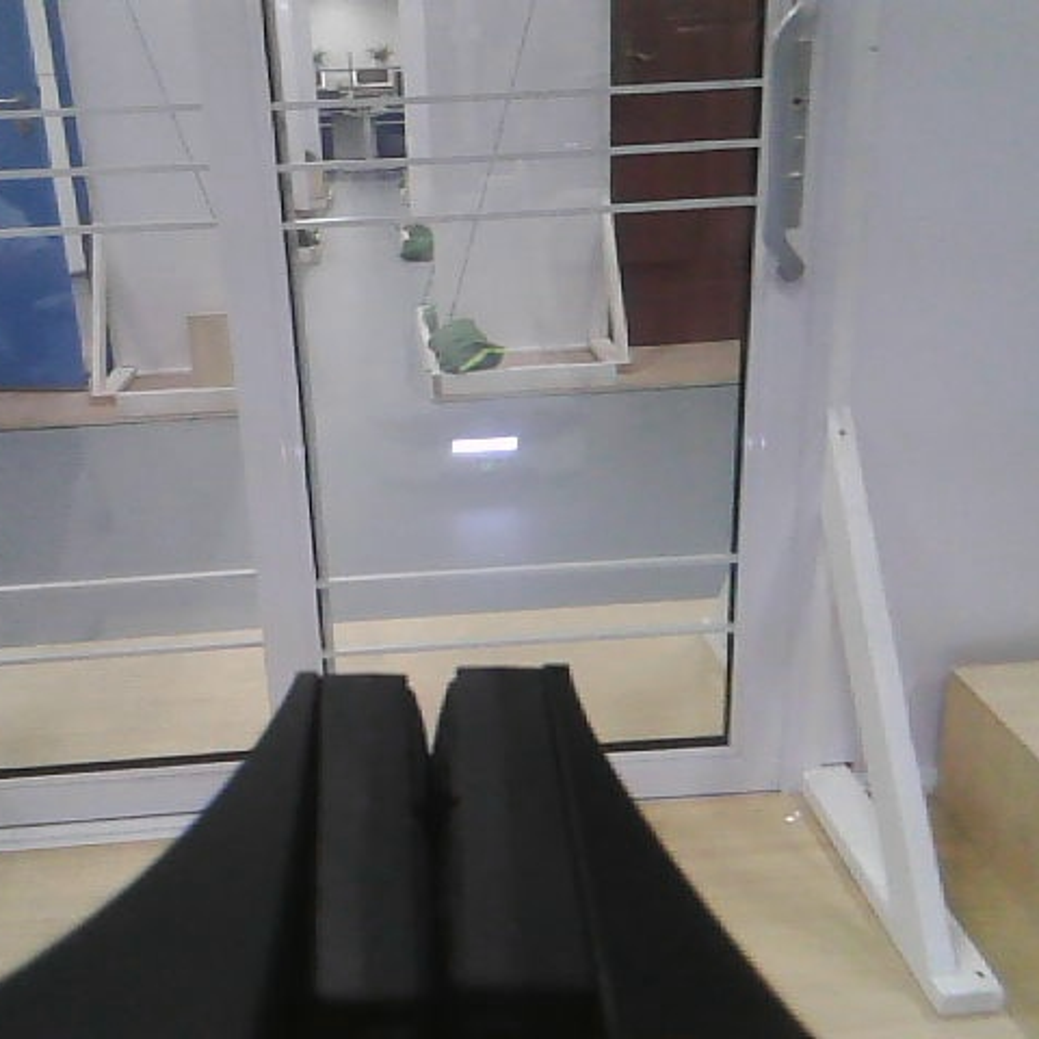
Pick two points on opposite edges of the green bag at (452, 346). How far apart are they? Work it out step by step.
Physical span ≈ 7.0 cm
Edge pixels: (432, 350), (488, 341)
Span in the image = √((488 − 432)² + (350 − 341)²) = 57 px
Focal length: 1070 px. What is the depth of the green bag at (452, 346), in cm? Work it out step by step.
Distance from the camera = focal length × physical span ÷ span in the image = 1070 × 7.0 ÷ 57 = 131.4 cm
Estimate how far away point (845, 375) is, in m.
1.363
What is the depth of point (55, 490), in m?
1.395
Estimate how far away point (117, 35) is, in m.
1.211
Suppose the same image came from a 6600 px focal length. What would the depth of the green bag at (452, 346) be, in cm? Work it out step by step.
Distance from the camera = focal length × physical span ÷ span in the image = 6600 × 7.0 ÷ 57 = 810.5 cm
